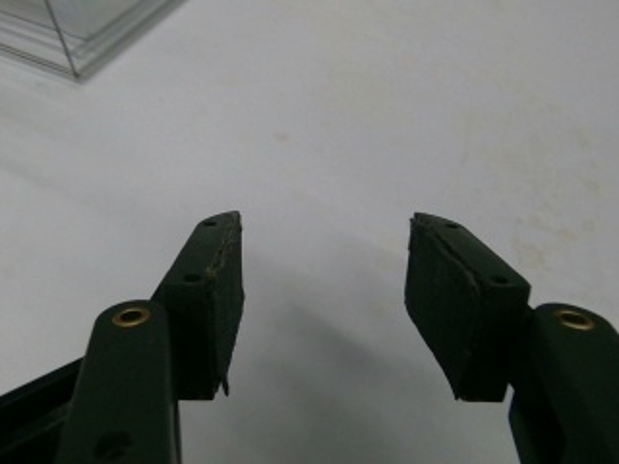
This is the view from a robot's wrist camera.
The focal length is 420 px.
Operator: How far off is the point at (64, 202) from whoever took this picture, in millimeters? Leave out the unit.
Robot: 149
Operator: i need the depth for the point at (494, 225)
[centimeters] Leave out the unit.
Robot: 16.4
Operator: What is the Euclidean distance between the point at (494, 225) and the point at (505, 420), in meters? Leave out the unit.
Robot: 0.072
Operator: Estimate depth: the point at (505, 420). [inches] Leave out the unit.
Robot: 4.8
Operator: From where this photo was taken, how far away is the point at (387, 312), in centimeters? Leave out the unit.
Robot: 13.9
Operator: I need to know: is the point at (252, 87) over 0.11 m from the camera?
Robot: Yes
